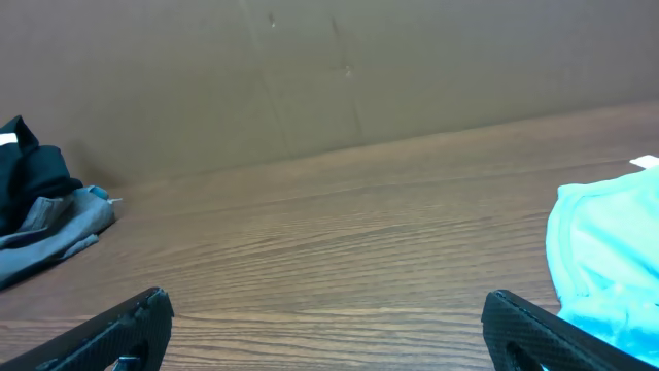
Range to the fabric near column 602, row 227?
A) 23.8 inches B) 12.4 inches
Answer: B
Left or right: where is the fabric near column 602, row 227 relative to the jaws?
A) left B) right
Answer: B
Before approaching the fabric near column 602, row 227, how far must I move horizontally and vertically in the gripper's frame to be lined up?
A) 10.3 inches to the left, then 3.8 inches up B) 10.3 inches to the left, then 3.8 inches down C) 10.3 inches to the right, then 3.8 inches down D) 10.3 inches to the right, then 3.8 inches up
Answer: C
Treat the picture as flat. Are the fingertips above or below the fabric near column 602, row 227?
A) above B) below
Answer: B
